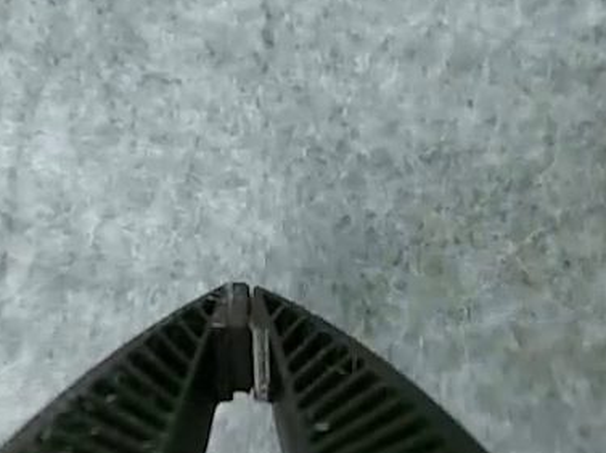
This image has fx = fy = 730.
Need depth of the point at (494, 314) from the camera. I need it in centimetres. ~14.4 cm.
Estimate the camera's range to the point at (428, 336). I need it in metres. ~0.145 m.
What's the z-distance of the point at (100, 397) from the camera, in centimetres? ~10.0 cm.
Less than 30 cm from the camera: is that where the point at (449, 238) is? Yes.
